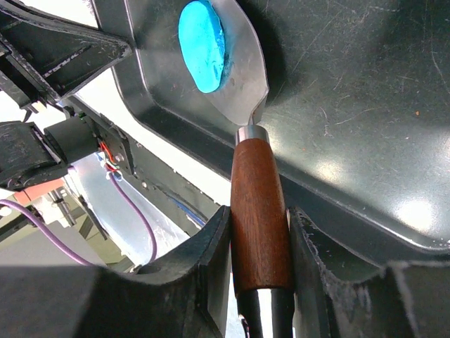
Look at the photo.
> What's the brown wooden handle's width? Roughly is fine. Write numbers in words.
two centimetres
> how far the ragged blue dough scrap near column 201, row 36 from the brown wooden handle near column 261, row 250
Roughly is fine. Write numbers in words.
sixteen centimetres
> What's the depth of the ragged blue dough scrap in this frame? Roughly is fine. Write numbers in words.
twenty-one centimetres
> What's the distance from my viewpoint to the brown wooden handle? Roughly is fine. Write numbers in words.
eleven centimetres
